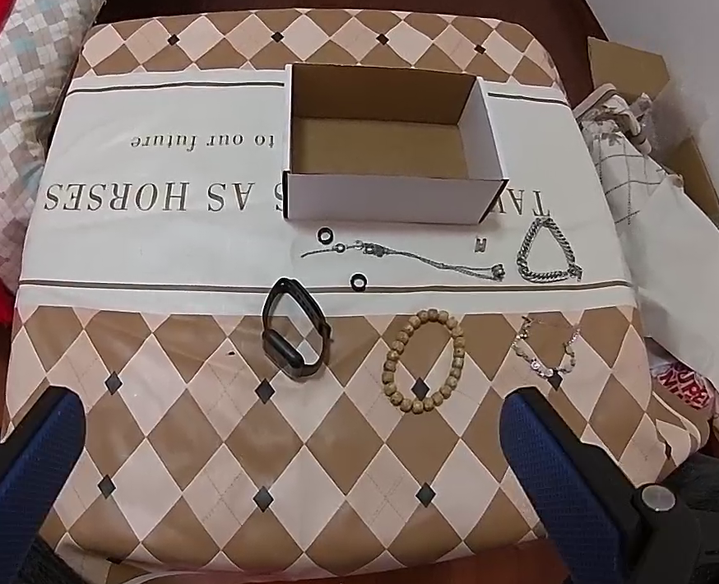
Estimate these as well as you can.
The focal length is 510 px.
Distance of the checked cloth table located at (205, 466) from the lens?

35.5cm

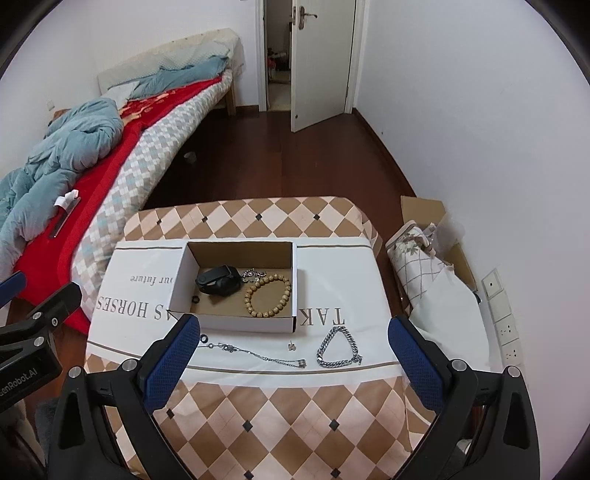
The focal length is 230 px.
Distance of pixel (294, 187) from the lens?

125.3cm

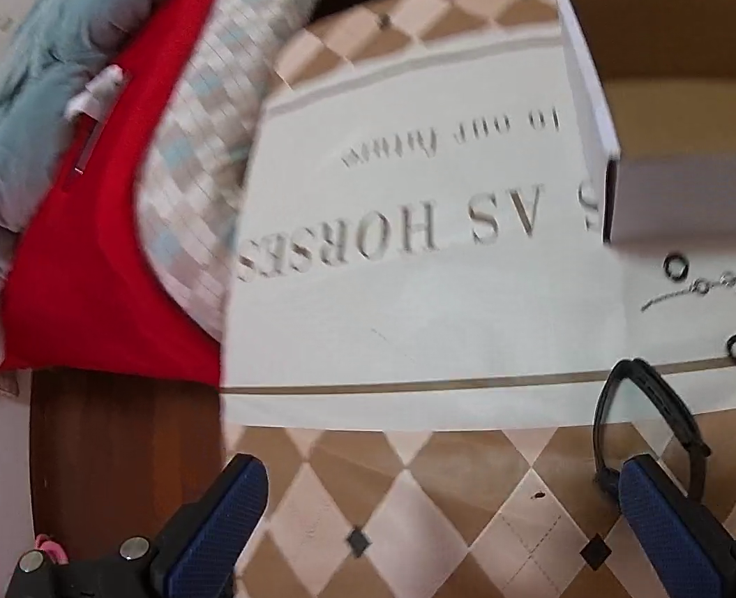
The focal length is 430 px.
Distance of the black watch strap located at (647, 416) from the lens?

15.7cm

